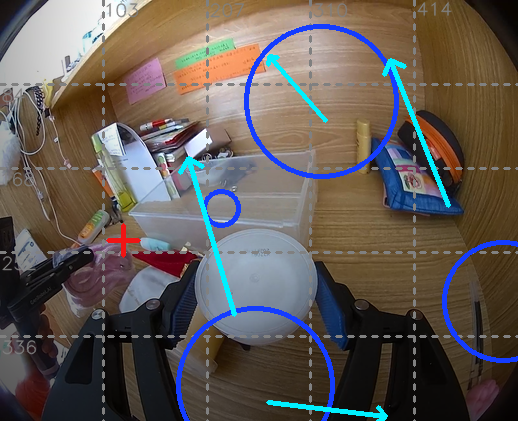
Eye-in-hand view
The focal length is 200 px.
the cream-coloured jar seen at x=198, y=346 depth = 12.1 cm
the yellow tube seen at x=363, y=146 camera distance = 30.5 cm
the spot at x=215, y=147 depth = 39.8 cm
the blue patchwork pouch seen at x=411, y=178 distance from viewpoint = 20.3 cm
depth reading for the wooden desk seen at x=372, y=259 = 20.2 cm
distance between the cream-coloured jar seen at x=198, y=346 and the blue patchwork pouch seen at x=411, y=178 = 29.9 cm
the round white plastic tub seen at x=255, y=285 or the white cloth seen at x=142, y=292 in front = the round white plastic tub
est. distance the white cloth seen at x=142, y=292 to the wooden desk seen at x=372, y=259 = 26.7 cm
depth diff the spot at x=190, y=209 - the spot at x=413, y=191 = 17.8 cm
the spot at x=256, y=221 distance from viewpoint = 18.0 cm
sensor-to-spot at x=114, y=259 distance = 21.9 cm
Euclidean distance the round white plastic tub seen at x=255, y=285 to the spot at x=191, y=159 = 36.6 cm
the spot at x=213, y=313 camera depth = 8.5 cm
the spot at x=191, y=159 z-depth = 39.7 cm
